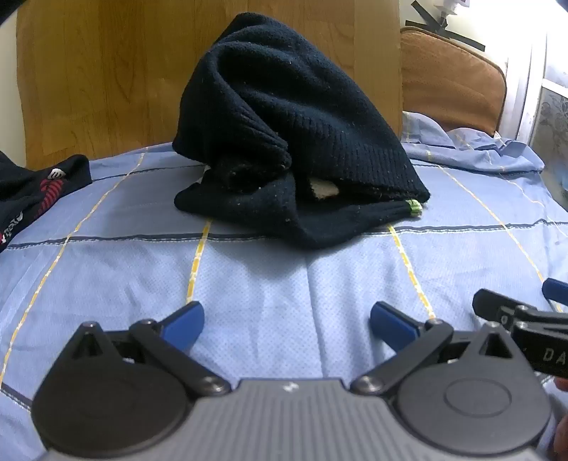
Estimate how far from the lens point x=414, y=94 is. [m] 0.45 m
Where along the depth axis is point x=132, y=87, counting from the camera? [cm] 36 cm
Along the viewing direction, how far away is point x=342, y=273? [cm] 18 cm
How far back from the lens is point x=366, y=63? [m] 0.40 m
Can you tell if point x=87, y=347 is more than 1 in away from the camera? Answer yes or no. yes
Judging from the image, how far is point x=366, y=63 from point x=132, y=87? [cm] 44 cm
